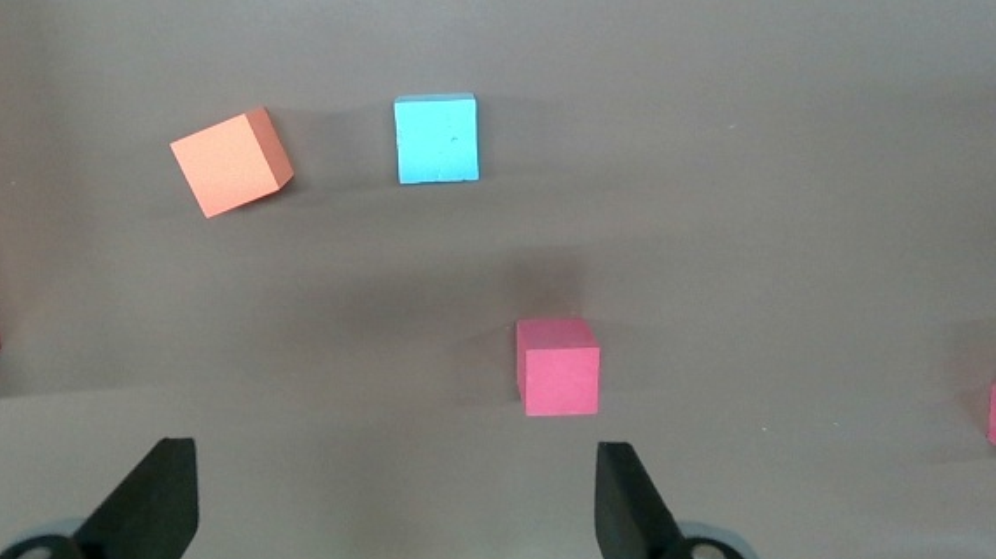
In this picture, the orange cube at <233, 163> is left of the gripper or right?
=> left
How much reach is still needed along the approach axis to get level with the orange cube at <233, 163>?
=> 330 mm
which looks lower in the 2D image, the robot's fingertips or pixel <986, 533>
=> pixel <986, 533>
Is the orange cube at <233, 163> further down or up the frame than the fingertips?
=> up
